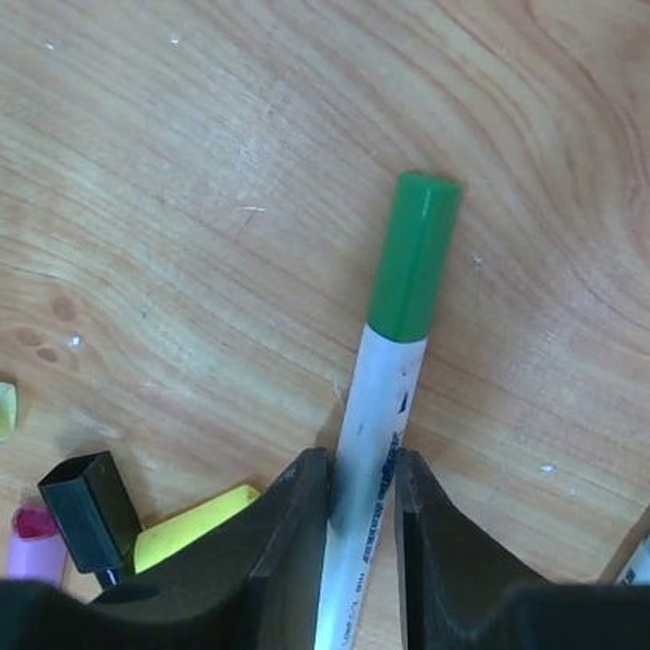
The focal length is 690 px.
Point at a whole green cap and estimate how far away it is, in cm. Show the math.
Position in the image: (426, 206)
Endpoints: (393, 339), (432, 176)
Span in the image = sqrt((432 - 393)**2 + (339 - 176)**2) = 168 px
Actual span ~ 3.1 cm
Depth = focal length * actual span / span in the image = 690 * 3.1 / 168 = 12.7 cm
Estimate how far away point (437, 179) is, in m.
0.129
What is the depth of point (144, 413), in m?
0.149
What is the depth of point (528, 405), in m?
0.145
